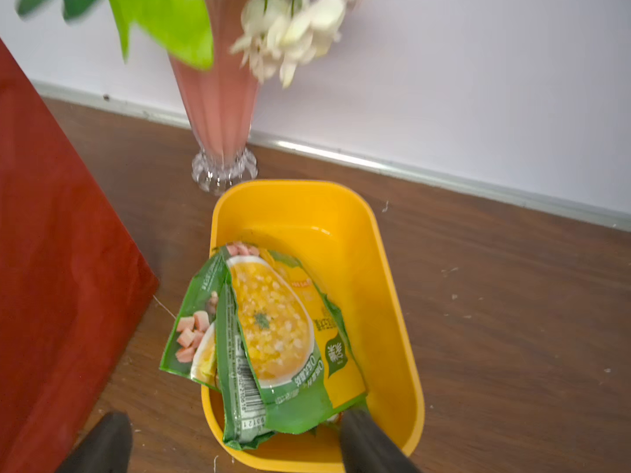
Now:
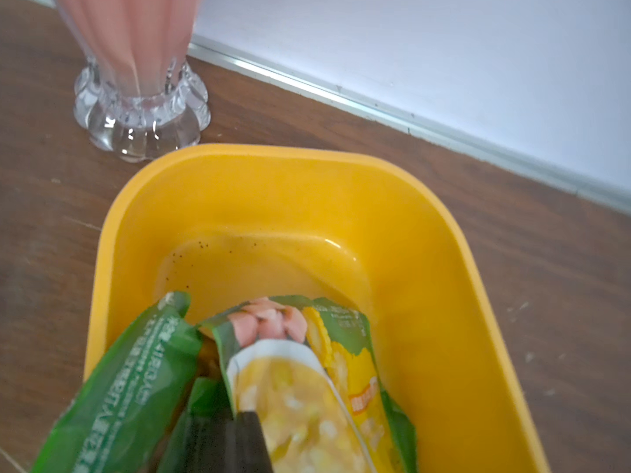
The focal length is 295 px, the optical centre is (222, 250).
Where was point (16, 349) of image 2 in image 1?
[171, 271]
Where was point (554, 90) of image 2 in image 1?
[468, 140]
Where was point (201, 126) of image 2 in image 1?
[253, 177]
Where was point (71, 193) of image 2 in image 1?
[189, 210]
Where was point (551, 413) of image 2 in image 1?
[465, 327]
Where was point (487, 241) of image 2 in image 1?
[432, 233]
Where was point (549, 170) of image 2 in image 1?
[492, 189]
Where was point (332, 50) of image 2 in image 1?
[326, 131]
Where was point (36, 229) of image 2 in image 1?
[175, 225]
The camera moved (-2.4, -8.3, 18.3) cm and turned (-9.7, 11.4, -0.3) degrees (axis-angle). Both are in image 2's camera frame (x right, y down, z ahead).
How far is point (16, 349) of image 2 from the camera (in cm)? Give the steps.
In image 1: (171, 271)
Lens distortion: small
With the camera's turn undone = (171, 271) rotated by (9.7, -11.4, 0.3) degrees = (107, 220)
Shift in y = 220 − 349 = -129 px
Pixels from centre = 220 − 250 = -30 px
Depth = (focal length × move down − pixels from centre × move ahead) ÷ shift = (295 × (-8.3) − (-30) × 18.3) ÷ (-129) = (-2448.5 − (-549)) ÷ (-129) = -1899.5 ÷ (-129) = 14.7 cm
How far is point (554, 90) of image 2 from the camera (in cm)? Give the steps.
In image 1: (468, 140)
Lens distortion: small, but non-square pixels can throw off triangulation
Estimated depth ≈ 24.2 cm
